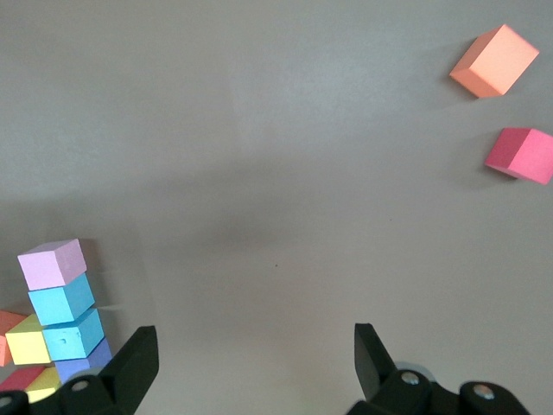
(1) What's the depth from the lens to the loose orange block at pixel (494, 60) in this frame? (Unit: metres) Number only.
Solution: 0.421
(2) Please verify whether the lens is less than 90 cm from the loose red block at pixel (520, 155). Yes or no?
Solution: yes
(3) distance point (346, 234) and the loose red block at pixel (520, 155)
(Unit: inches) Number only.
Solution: 10.5
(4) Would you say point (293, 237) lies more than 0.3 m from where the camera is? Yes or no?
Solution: yes
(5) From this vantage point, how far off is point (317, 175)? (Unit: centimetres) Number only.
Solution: 52.4
